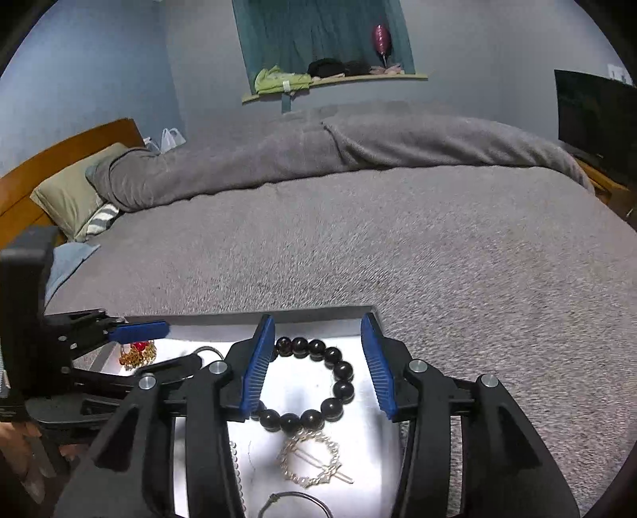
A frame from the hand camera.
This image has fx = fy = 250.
1. What distance separates the tray near column 319, row 313 from the camera? (in centimeters) No need to be exact.
The scene depth at the tray near column 319, row 313 is 18 cm.
2. What distance separates the grey blanket near column 398, row 239 from the camera? (in centimeters) No need to be exact.
The scene depth at the grey blanket near column 398, row 239 is 29 cm.
3. What distance separates the pearl clip near column 313, row 462 from the camera? (in centimeters) No need to be exact.
The scene depth at the pearl clip near column 313, row 462 is 11 cm.
4. What distance separates point column 370, row 422 from the camera? (in centimeters) No need to be exact.
The scene depth at point column 370, row 422 is 13 cm.
5. What distance separates point column 309, row 365 from the camera? (in centimeters) No need to be exact.
The scene depth at point column 309, row 365 is 18 cm.
